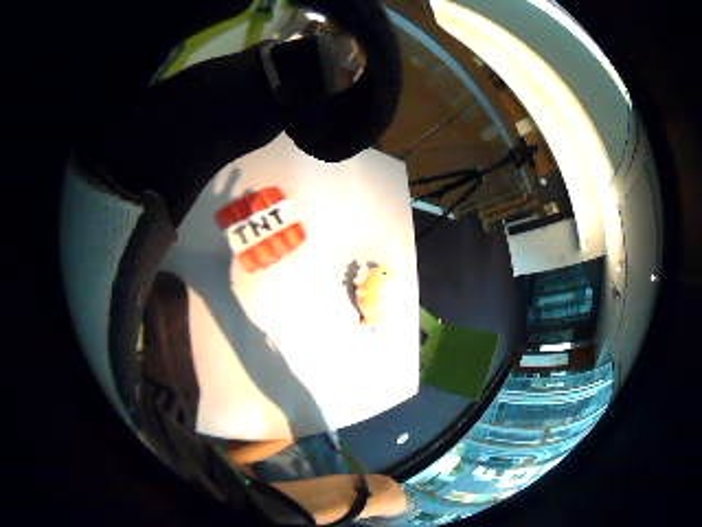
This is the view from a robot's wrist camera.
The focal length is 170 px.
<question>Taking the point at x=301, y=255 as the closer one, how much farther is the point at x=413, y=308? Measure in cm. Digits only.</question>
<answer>12.0</answer>
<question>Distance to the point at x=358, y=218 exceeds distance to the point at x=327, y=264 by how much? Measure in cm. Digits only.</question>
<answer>5.8</answer>
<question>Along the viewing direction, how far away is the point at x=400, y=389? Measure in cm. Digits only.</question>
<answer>38.0</answer>
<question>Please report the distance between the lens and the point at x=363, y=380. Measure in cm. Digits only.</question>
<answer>33.4</answer>
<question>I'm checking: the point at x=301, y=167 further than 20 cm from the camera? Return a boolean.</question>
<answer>true</answer>
